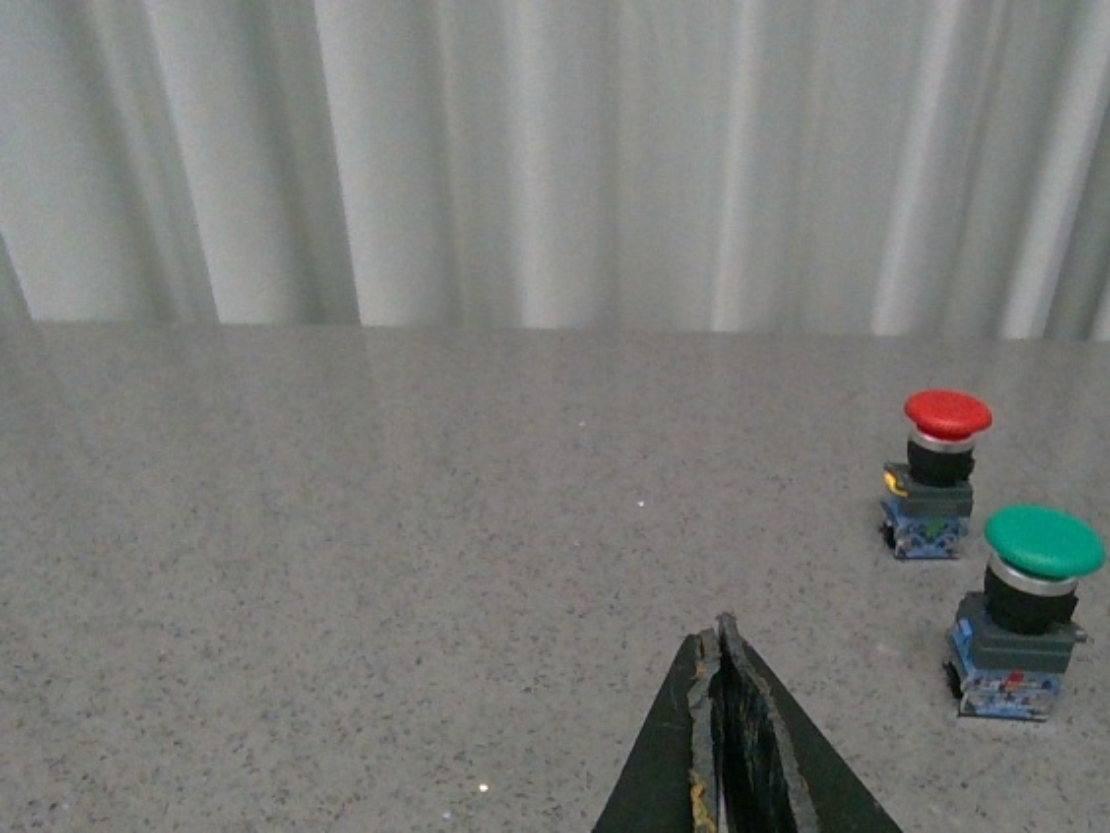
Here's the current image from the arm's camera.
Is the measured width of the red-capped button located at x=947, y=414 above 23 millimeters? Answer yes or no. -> yes
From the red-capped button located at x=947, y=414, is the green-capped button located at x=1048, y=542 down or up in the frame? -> down
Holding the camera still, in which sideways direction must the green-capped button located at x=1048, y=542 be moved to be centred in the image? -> left
